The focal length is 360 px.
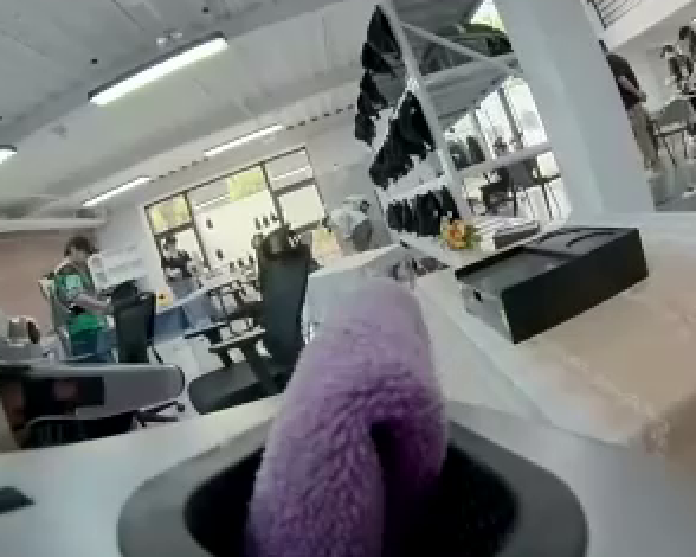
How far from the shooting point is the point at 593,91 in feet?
3.323

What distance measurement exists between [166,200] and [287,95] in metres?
2.321

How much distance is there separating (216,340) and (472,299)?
1.600 meters

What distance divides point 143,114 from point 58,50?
154.4 centimetres

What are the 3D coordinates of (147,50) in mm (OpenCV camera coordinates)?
(-1702, -1829, 2397)

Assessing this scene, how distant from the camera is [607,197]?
108.6 centimetres

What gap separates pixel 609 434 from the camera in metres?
0.248

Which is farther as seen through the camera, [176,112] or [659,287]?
[176,112]

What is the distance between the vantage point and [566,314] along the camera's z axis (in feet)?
1.491

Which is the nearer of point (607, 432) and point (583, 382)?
point (607, 432)

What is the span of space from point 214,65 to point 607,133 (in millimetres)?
3374

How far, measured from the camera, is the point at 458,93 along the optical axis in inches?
66.18

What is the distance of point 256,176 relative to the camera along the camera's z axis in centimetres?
470.6

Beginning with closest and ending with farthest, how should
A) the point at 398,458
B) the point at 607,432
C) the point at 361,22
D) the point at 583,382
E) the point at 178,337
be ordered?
the point at 398,458 < the point at 607,432 < the point at 583,382 < the point at 178,337 < the point at 361,22

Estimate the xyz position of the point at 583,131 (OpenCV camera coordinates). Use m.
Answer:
(0.840, -0.503, 1.048)

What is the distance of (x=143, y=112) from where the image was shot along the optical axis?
3382mm

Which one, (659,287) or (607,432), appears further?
(659,287)

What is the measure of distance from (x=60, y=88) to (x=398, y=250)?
322.0 centimetres

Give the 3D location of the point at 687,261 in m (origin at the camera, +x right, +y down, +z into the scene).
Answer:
(0.529, -0.008, 0.427)

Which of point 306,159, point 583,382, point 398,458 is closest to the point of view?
point 398,458

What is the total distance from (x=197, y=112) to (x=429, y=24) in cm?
334.8

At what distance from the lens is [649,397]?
25.7 centimetres

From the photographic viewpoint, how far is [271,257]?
181.2 centimetres
